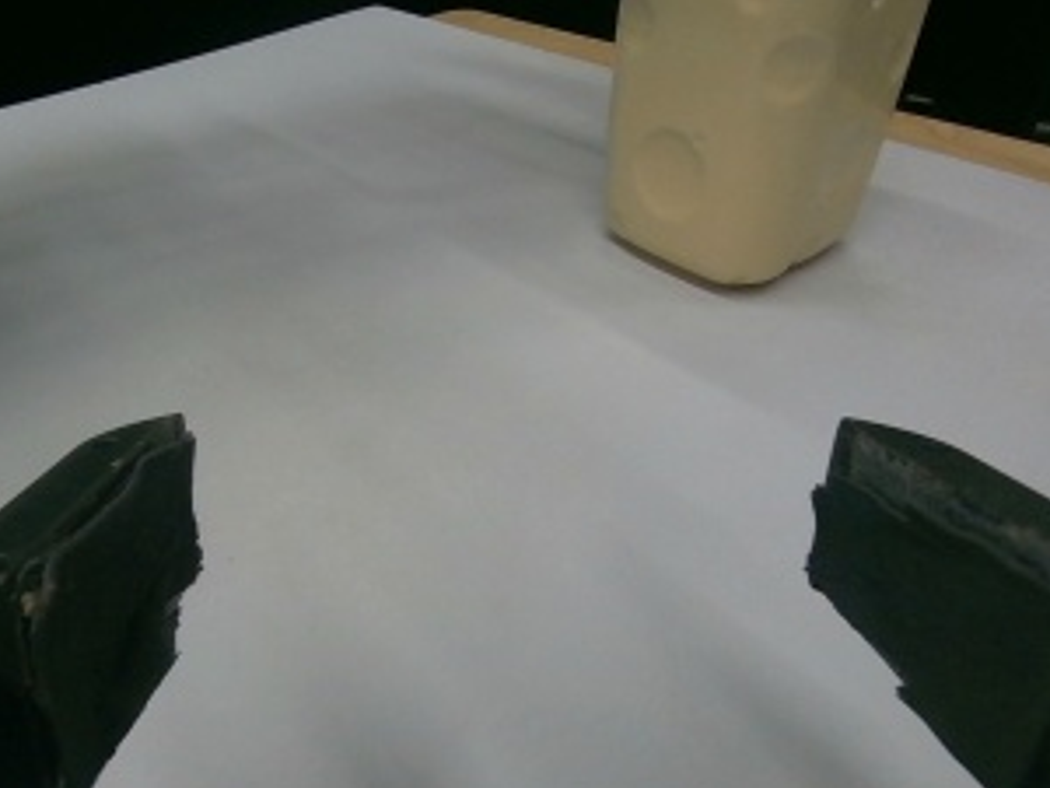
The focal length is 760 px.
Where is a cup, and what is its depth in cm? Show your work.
Pixel: (754, 138)
Endpoints: (610, 141), (883, 141)
Size in pixels = 883 - 610 = 273 px
Physical size ~ 9.8 cm
Depth = focal length * physical size / size in pixels = 760 * 9.8 / 273 = 27.3 cm
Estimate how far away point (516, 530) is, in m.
0.213
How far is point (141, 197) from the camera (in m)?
0.393
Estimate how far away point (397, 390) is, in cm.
26.3
